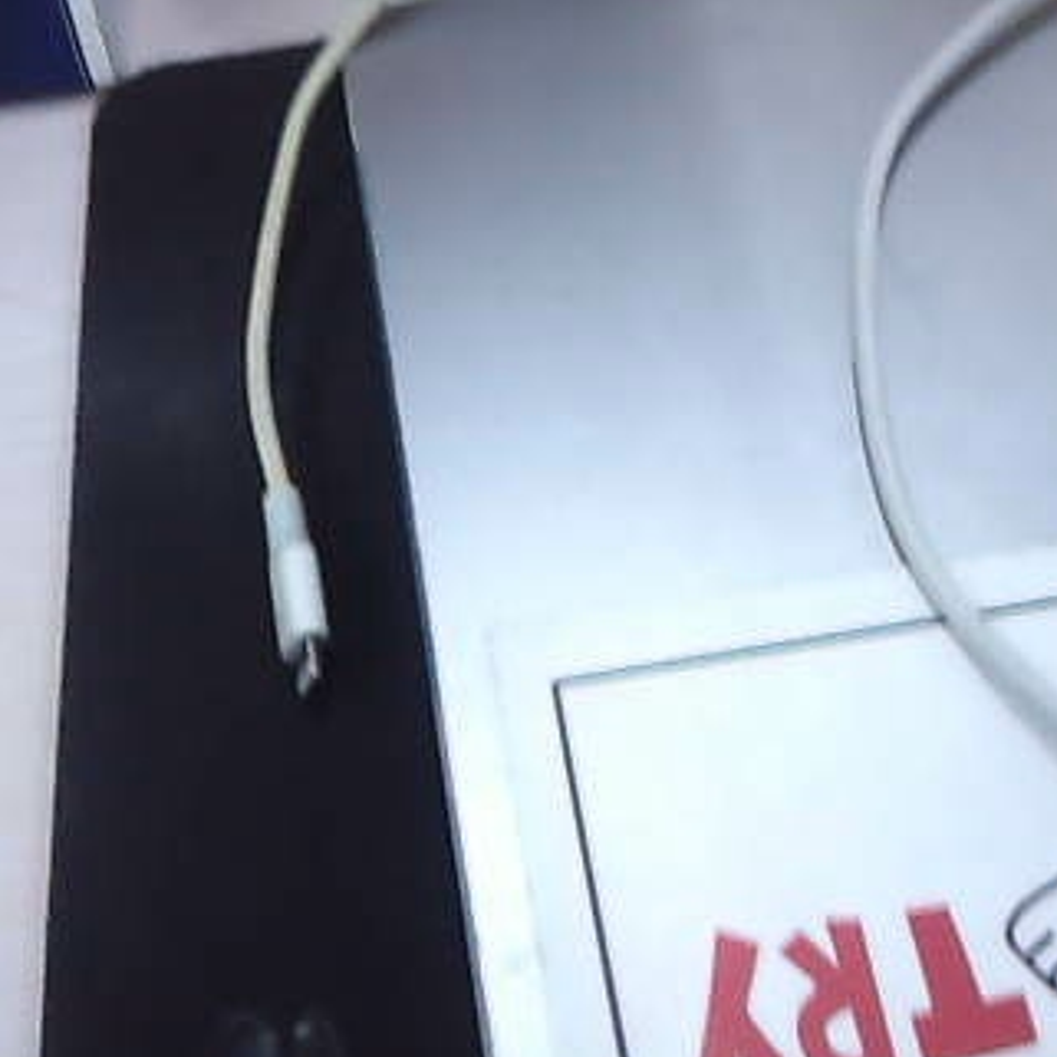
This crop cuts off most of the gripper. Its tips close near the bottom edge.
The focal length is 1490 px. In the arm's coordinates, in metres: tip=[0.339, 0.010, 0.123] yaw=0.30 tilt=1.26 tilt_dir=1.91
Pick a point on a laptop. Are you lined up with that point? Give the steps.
Laptop: at (943, 502)
Where the gripper would land if lowered straight down: below the picture
Offset right in the picture ≈ 0.066 m
Offset up in the picture ≈ 0.093 m
Picture right, in the arm's axes = (cos(yaw), sin(yaw)) = (cos(0.30), sin(0.30)) = (0.955, 0.296)
Picture up, in the arm's axes = (-sin(yaw), cos(yaw)) = (-0.296, 0.955)
Move = offset right × picture right + offset up × picture up = 0.066 × (0.955, 0.296) + 0.093 × (-0.296, 0.955) = (0.036, 0.108) m
New position = tip + move = (0.339, 0.010) + (0.036, 0.108) = (0.375, 0.118) m
Length of the move = √(0.036² + 0.108²) = 0.114 m
Lined up (within 0.02 m)? 0.114 ≥ 0.02, so no
